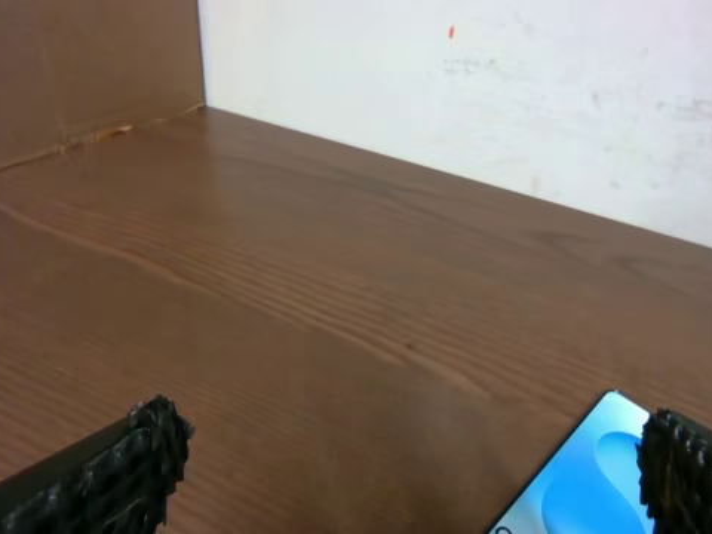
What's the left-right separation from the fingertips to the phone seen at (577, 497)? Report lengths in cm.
9.0 centimetres to the right
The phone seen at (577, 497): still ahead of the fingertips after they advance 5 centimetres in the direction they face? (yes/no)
yes
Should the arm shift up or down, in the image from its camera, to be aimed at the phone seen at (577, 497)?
down
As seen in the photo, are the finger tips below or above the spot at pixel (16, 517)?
above
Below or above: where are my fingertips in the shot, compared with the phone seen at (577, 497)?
above
